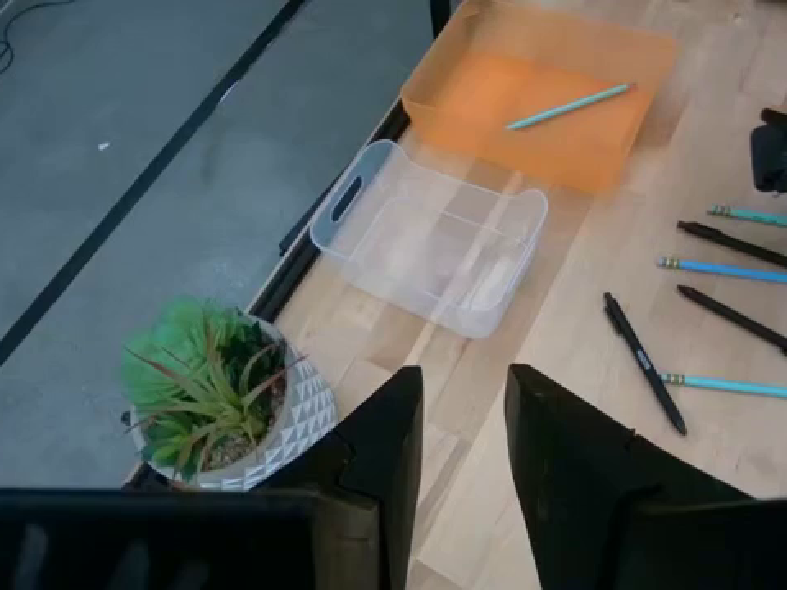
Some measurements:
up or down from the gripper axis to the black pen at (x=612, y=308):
down
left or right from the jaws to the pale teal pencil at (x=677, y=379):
right
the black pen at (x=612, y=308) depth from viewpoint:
50cm
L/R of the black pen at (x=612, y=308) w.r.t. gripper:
right
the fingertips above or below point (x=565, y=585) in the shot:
above
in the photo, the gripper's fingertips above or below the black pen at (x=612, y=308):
below
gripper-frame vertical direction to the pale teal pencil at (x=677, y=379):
down
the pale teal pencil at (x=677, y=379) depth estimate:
47cm
